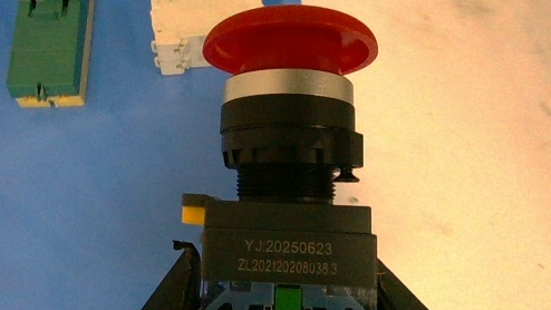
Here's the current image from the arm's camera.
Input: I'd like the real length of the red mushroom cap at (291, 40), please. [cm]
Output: 3.3
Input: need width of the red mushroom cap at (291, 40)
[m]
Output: 0.012
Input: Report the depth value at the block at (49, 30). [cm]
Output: 29.5
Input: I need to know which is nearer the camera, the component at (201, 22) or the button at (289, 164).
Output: button
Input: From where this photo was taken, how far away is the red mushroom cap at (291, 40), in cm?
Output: 8.5
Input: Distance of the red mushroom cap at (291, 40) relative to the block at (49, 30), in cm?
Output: 25.6
